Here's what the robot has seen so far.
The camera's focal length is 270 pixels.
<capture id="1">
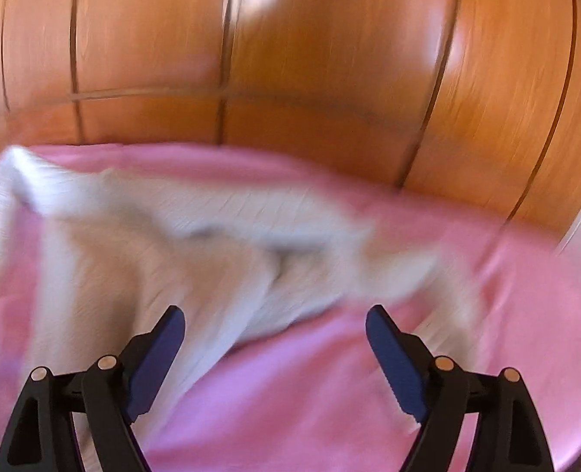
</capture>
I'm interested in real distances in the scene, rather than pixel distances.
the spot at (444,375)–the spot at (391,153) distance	543 millimetres
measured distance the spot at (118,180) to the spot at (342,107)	423 millimetres
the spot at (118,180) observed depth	279 millimetres
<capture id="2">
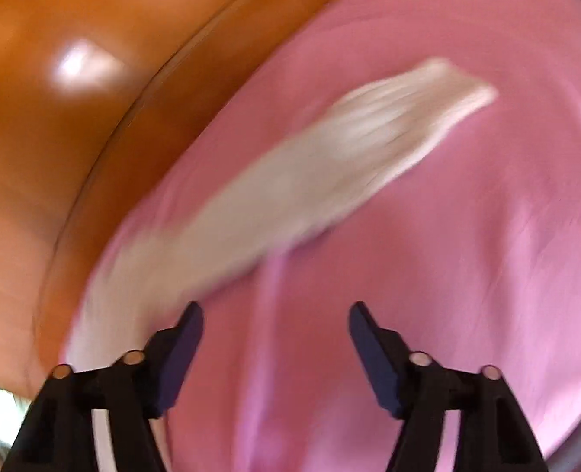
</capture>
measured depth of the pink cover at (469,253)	110 millimetres
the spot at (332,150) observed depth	196 millimetres
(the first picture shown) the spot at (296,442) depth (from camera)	164 millimetres
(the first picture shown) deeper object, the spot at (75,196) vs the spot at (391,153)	the spot at (391,153)
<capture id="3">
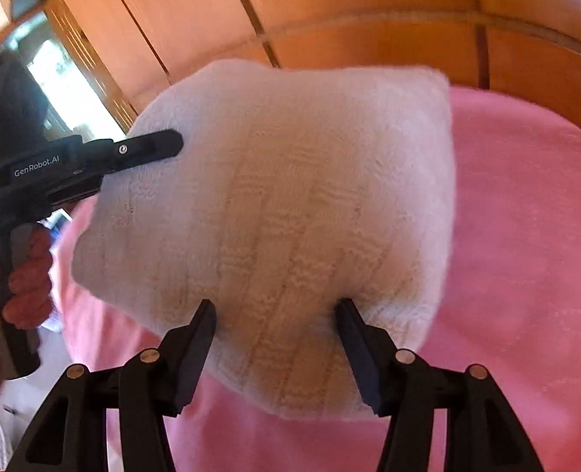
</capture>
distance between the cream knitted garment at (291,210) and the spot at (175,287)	70 millimetres
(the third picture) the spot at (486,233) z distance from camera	150 millimetres
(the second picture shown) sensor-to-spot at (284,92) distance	286 millimetres
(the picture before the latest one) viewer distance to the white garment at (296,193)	202 millimetres
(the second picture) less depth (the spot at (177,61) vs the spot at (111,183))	the spot at (177,61)
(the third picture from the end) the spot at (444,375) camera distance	68 millimetres
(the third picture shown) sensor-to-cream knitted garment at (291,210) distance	119 millimetres
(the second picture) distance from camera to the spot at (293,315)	159 millimetres
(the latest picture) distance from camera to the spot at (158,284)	127 millimetres
